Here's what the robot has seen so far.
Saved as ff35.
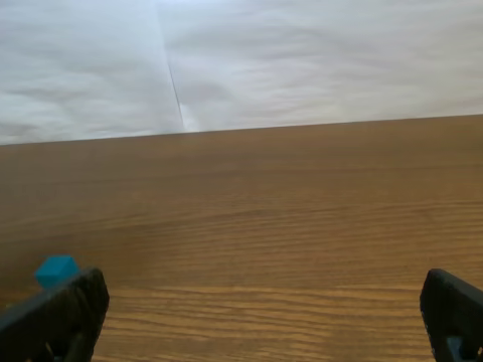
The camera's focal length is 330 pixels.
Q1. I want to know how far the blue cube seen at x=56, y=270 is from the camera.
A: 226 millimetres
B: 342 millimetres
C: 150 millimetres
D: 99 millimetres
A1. B

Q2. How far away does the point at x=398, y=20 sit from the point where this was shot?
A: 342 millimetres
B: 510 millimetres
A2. B

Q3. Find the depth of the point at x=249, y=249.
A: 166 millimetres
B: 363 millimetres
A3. B

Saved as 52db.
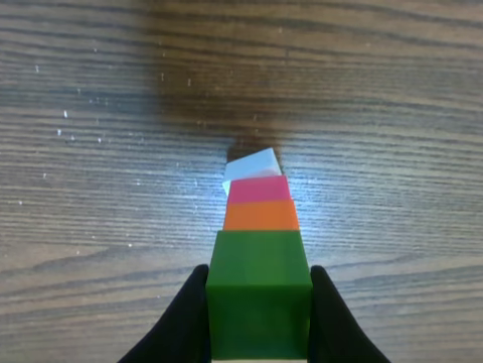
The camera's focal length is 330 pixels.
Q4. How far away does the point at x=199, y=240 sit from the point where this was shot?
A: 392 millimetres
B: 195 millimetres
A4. B

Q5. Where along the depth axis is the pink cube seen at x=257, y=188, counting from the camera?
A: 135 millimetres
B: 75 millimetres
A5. A

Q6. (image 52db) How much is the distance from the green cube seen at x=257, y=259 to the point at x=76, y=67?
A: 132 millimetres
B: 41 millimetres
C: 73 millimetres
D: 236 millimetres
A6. A

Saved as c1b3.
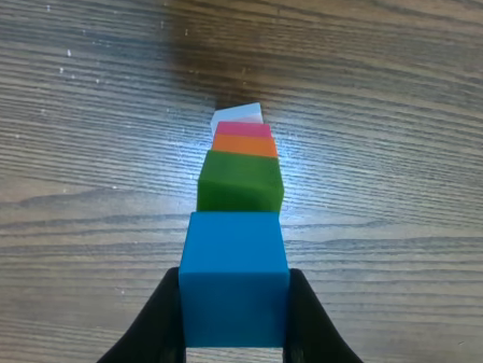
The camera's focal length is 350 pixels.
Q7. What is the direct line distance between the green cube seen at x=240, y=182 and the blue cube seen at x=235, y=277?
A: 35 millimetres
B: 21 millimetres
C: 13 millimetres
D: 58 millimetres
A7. A

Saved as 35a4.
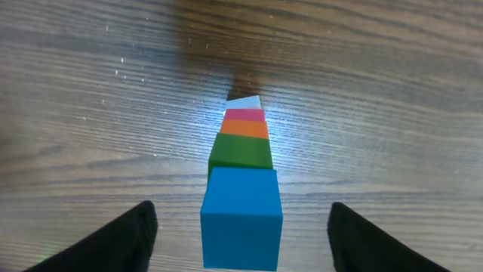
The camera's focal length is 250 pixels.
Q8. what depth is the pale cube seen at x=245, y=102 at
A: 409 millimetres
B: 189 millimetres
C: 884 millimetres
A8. B

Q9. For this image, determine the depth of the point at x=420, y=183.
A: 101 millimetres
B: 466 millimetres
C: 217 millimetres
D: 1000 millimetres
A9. C

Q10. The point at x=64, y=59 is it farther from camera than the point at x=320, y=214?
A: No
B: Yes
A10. A

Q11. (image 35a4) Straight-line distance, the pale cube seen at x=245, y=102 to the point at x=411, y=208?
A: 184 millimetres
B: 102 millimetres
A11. A

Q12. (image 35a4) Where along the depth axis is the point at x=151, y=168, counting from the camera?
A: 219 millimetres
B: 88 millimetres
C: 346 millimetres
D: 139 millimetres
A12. A

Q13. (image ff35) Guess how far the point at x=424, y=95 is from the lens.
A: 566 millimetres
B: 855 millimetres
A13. A

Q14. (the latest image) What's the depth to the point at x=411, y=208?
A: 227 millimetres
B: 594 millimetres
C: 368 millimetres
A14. A

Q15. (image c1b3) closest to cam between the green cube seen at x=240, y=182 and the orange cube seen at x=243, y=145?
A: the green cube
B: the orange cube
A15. A

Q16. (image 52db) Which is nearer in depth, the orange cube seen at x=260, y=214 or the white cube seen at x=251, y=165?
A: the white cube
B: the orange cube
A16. B

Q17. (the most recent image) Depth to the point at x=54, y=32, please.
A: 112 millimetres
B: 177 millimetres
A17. B

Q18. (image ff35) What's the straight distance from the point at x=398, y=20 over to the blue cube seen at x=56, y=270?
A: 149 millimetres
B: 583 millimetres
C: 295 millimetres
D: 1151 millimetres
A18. B

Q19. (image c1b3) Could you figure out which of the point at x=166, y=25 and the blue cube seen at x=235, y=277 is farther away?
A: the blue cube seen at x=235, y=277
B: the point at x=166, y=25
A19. B

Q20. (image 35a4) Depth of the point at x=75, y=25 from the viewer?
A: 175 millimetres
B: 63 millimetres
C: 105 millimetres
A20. A

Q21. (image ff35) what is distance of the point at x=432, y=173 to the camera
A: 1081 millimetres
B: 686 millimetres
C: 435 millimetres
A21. C

